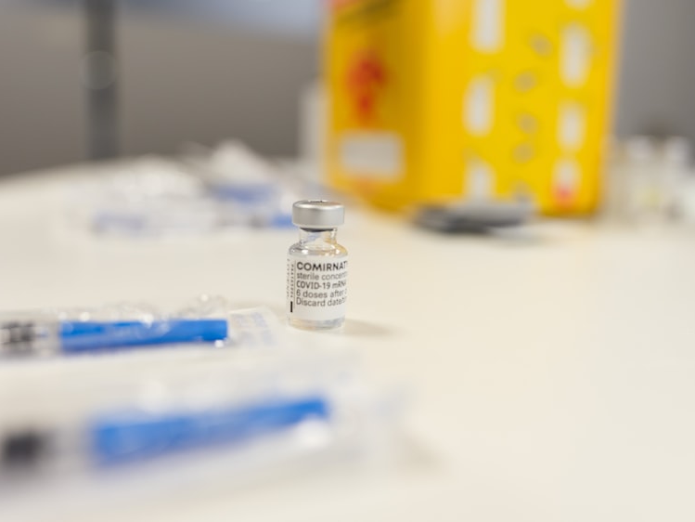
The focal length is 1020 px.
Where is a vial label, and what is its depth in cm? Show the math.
Position in the image: (316, 287)
Endpoints: (316, 256), (316, 319)
Apparent size = 319 − 256 = 63 px
True size ≈ 1.7 cm
Depth = focal length × true size ÷ apparent size = 1020 × 1.7 ÷ 63 = 27.5 cm
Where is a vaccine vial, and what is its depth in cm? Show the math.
Position in the image: (316, 267)
Endpoints: (316, 329), (317, 200)
Apparent size = √((317 − 316)² + (329 − 200)²) = 129 px
True size ≈ 3.5 cm
Depth = focal length × true size ÷ apparent size = 1020 × 3.5 ÷ 129 = 27.7 cm
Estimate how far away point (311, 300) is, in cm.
27.9
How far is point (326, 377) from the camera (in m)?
0.218
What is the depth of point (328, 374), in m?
0.219
